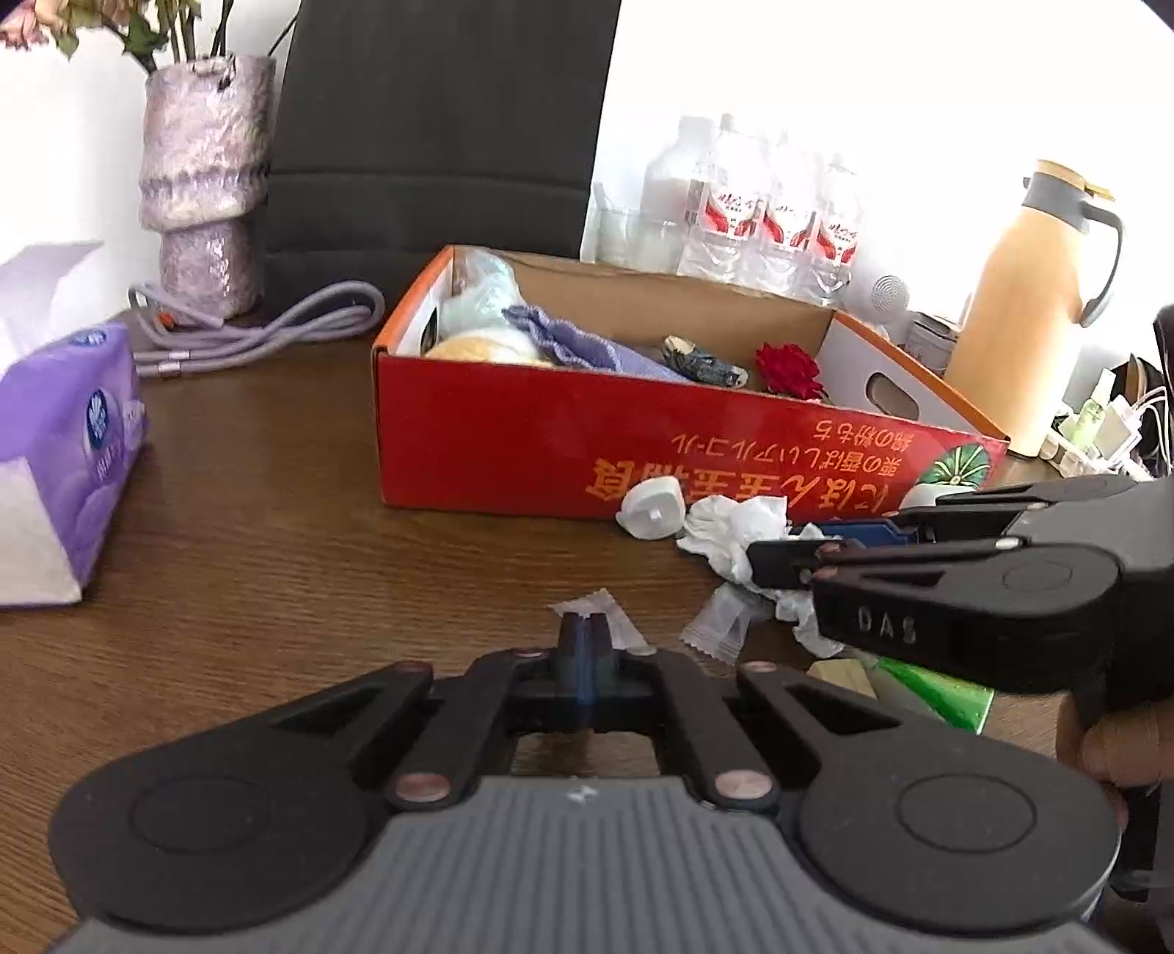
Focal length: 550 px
Input: Would denying that the vase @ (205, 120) is to the left of the white cap @ (654, 505) be a mistake?
a: no b: yes
Output: b
Input: After rotating the image 360 degrees, is the white cap @ (654, 505) on the left or right of the vase?
a: left b: right
Output: b
